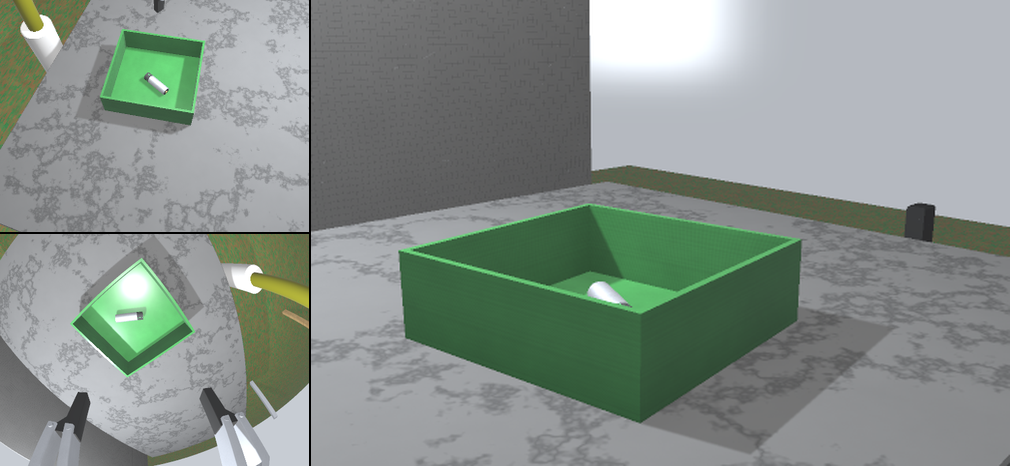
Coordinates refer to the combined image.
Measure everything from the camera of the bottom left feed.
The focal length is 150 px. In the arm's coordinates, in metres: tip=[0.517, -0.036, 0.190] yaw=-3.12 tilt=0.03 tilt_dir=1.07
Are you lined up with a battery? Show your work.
Battery: pixel (128, 316)
Where the gripper would land: (138, 310)
Gap right in the image ≈ -0.025 m
Gap up in the image ≈ -0.011 m
Image right, in the arm's axes = (cos(yaw), sin(yaw)) = (cos(-3.12), sin(-3.12)) = (-1.000, -0.022)
Image up, in the arm's axes = (-sin(yaw), cos(yaw)) = (0.022, -1.000)
Move = gap right × image right + gap up × image up = -0.025 × (-1.000, -0.022) + (-0.011) × (0.022, -1.000) = (0.025, 0.012) m
New position = tip + move = (0.517, -0.036) + (0.025, 0.012) = (0.542, -0.024) m
Distance to move = √(0.025² + 0.012²) = 0.028 m
Lined up (within 0.02 m)? 0.028 ≥ 0.02, so no
